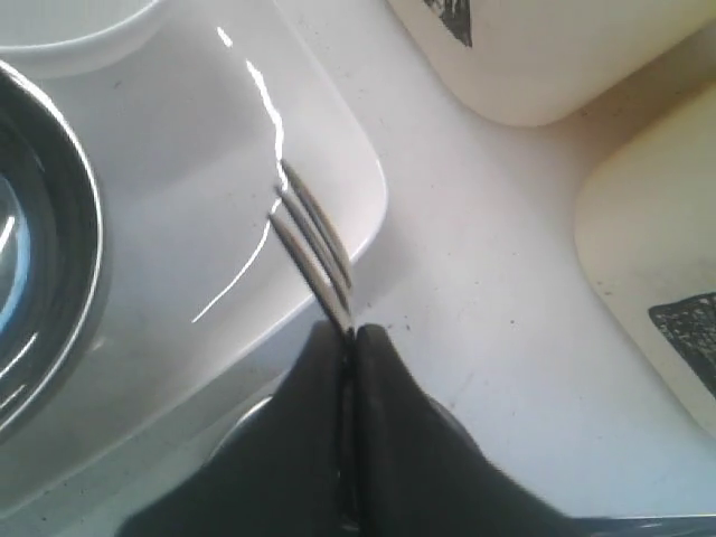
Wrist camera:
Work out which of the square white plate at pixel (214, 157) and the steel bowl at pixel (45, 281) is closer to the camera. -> The steel bowl is closer to the camera.
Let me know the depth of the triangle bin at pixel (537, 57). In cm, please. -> Estimated at 20.4 cm.
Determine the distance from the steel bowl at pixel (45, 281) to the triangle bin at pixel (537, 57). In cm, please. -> Roughly 17.8 cm.
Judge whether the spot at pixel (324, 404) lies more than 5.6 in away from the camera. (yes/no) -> No.
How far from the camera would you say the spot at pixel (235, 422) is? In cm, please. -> Depth: 20.3 cm.
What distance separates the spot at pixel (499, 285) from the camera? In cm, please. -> The depth is 24.3 cm.
